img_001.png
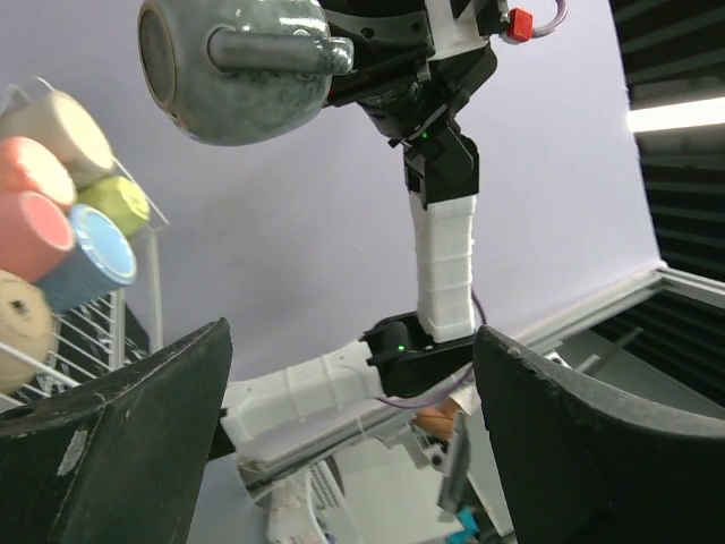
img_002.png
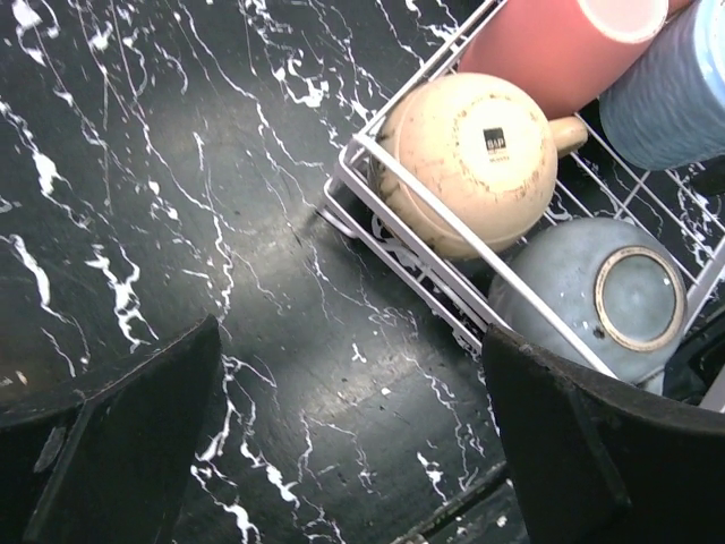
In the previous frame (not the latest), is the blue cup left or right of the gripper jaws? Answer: Left
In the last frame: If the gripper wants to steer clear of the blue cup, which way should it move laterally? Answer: Left
